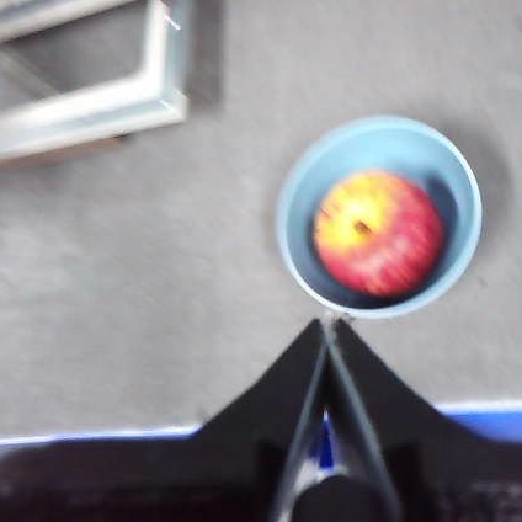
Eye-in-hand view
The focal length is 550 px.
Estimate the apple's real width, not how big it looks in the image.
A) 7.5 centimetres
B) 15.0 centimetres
A)
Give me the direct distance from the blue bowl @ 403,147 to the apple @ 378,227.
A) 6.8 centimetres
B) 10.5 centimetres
A)
